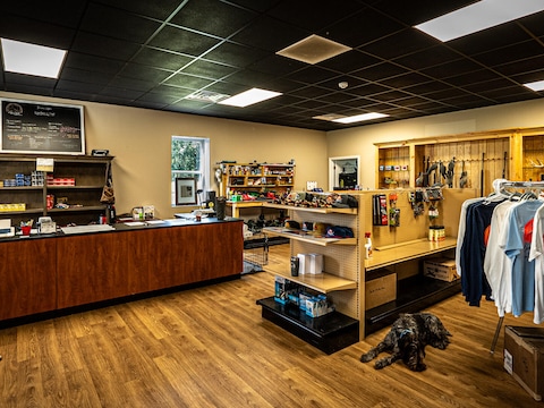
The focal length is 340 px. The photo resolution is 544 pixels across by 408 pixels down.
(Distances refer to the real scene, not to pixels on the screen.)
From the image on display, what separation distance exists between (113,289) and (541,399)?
12.8 feet

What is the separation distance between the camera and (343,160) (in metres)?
9.49

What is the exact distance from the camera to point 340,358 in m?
2.85

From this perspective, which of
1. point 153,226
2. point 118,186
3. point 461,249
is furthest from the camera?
point 118,186

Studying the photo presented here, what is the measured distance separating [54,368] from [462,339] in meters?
3.48

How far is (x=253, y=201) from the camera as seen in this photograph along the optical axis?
7.60 m

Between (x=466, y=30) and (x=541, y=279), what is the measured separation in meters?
2.38

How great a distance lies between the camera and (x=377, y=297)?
354 cm

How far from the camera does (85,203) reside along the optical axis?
5.79 metres

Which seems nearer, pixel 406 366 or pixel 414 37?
pixel 406 366

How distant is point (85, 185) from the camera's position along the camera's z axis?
576 cm

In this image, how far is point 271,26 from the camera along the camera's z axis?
10.4 ft

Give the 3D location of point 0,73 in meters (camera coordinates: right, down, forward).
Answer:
(-3.50, -1.69, 4.24)

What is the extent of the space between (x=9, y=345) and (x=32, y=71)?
329 cm

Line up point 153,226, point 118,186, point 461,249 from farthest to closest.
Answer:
1. point 118,186
2. point 153,226
3. point 461,249

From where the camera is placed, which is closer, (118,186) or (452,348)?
(452,348)

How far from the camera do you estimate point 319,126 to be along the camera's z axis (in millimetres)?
8951

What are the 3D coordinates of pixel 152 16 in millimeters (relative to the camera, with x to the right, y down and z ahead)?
(-1033, -1614, 2906)

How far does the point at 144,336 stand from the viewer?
3.19 metres

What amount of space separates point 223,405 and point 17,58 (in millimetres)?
4230

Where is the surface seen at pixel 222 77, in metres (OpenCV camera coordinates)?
(-0.68, -1.72, 4.64)

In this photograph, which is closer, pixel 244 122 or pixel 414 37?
pixel 414 37

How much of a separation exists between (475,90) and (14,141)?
7.23m
